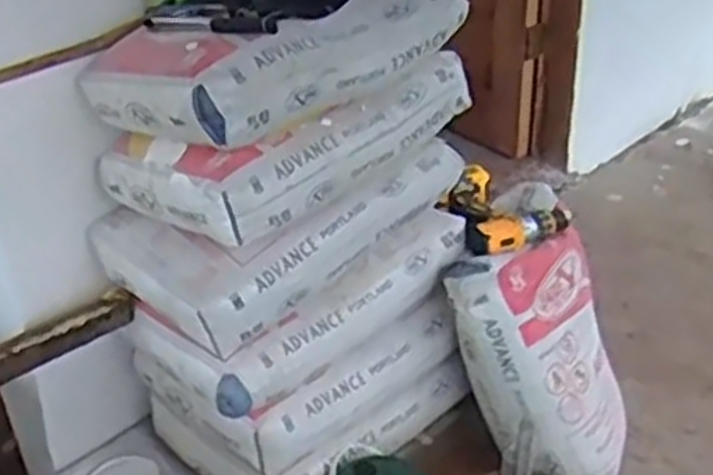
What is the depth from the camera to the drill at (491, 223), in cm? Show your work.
Edges: (453, 186), (563, 230)
Real size across the line of sight ≈ 22.0 cm
Size in pixels = √((563 - 453)² + (230 - 186)²) = 118 px
Focal length ≈ 940 px
Depth = focal length · real size / size in pixels = 940 · 22.0 / 118 = 175.3 cm
